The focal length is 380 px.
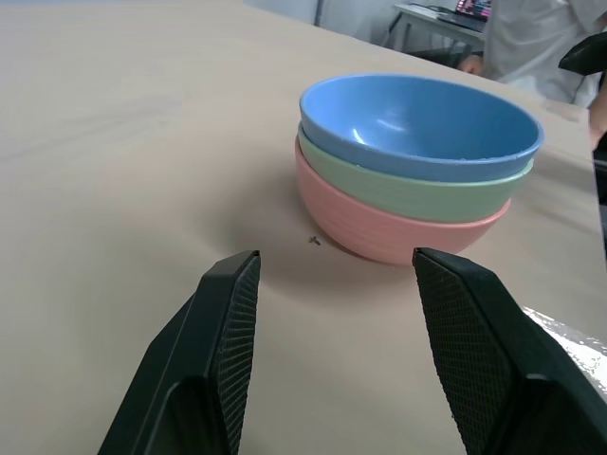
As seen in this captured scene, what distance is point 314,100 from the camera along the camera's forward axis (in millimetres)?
227

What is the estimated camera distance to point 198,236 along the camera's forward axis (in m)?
0.22

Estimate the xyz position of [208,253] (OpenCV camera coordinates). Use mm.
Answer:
(-54, 14, 213)

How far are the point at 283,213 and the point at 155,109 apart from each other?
0.628 ft

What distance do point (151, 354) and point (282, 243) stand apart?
16.5 centimetres

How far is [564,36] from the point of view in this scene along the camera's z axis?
94.2 cm

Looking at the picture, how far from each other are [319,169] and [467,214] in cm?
7.7

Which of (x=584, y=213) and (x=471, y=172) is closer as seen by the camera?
(x=471, y=172)

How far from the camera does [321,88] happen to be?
0.767ft

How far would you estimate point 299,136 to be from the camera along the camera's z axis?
0.683 ft

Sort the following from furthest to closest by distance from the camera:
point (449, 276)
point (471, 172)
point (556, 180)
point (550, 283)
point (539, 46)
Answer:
1. point (539, 46)
2. point (556, 180)
3. point (550, 283)
4. point (471, 172)
5. point (449, 276)

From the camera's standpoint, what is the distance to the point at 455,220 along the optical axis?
18.1cm

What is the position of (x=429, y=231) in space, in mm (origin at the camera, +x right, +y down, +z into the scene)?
(61, 1, 183)

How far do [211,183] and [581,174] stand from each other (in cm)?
38.6

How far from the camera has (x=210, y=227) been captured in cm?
23.0

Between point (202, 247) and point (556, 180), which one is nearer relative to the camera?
point (202, 247)

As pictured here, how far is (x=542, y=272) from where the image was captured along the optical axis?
0.817 feet
